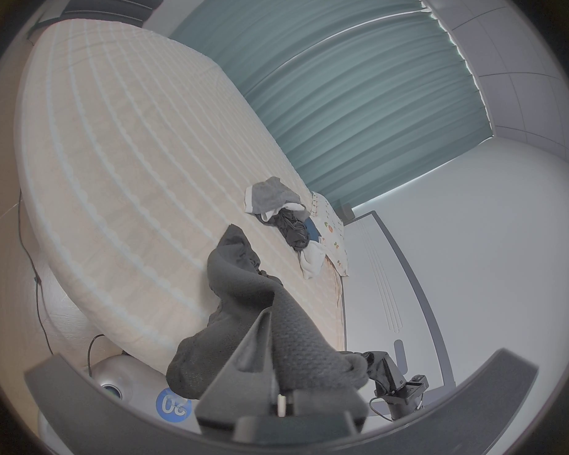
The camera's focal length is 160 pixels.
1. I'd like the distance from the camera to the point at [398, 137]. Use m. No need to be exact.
The point at [398, 137] sits about 1.30 metres away.
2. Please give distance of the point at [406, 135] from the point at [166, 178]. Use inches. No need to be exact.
Best guess: 78 inches.
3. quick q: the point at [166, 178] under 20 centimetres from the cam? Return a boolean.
false
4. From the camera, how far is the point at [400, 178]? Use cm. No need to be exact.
I'd say 150 centimetres.
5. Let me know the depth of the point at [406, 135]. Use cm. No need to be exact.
It's 126 centimetres away.
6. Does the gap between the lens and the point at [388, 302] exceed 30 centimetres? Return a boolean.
true
